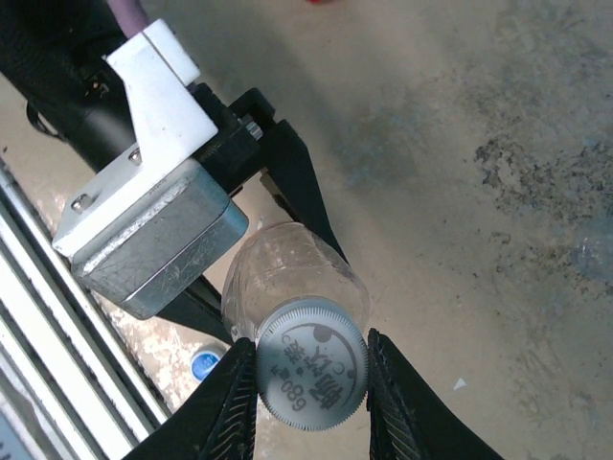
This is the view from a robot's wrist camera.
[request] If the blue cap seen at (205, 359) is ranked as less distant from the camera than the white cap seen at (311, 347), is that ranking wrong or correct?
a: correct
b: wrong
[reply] b: wrong
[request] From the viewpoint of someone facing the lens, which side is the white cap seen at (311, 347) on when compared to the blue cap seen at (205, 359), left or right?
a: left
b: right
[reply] a: left
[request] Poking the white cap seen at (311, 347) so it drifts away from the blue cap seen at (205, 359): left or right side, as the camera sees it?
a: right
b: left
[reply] b: left
